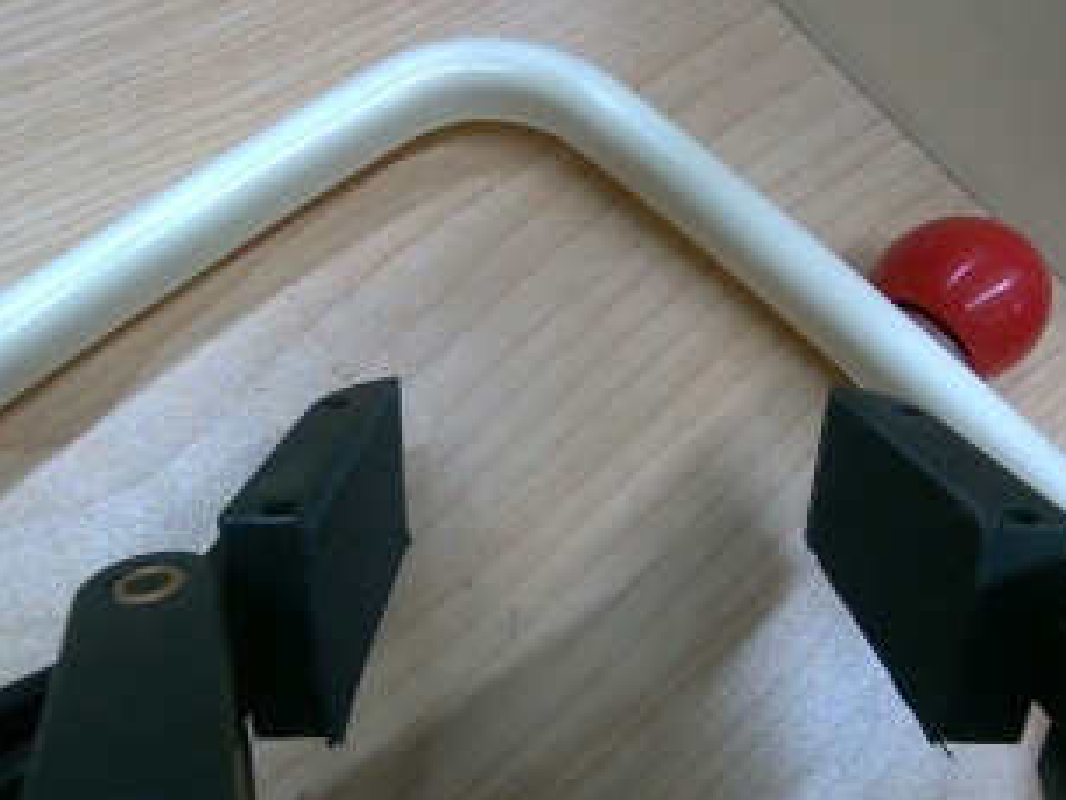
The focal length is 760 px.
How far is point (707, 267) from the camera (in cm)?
12.6
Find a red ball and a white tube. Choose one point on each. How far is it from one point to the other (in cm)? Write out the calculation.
Red ball: pixel (966, 291), depth ≈ 10.6 cm
White tube: pixel (501, 85), depth ≈ 11.4 cm
Gap across the image ≈ 7.3 cm
Depth gap = 11.4 − 10.6 = 0.8 cm
Distance = √(gap across the image² + depth gap²) = √(7.3² + 0.8²) = 7.3 cm
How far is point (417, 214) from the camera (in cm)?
12.3
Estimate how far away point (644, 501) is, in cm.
11.2
